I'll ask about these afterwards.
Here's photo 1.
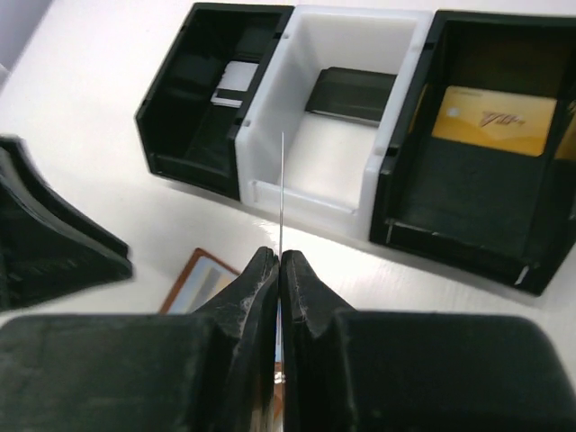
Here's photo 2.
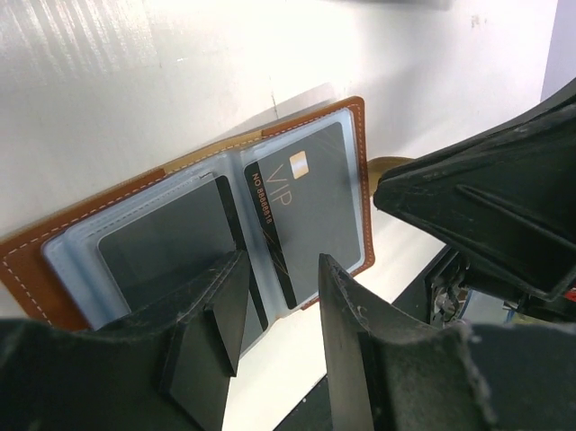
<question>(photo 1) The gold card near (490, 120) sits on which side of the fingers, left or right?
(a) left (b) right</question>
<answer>(b) right</answer>
